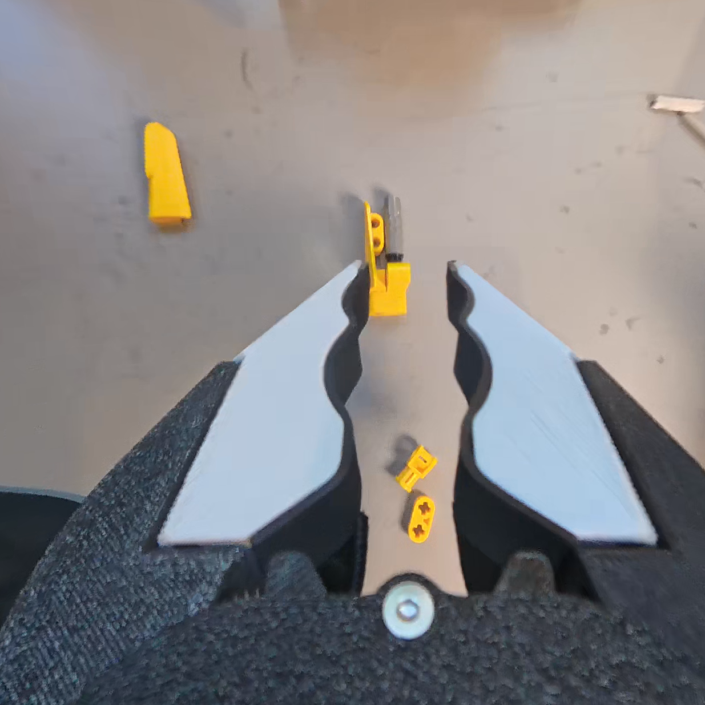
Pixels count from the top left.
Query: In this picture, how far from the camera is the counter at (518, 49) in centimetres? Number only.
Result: 19.2
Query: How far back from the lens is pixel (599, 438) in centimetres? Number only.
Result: 7.4
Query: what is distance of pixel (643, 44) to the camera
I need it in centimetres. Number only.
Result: 19.0
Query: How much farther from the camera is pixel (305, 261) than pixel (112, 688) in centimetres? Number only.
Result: 13.4
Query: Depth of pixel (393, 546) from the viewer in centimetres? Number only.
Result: 17.5
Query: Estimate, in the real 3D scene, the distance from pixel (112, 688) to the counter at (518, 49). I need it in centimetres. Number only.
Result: 24.4
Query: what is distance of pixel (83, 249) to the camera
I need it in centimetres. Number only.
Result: 18.9
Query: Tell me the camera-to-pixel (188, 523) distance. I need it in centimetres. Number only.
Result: 7.0
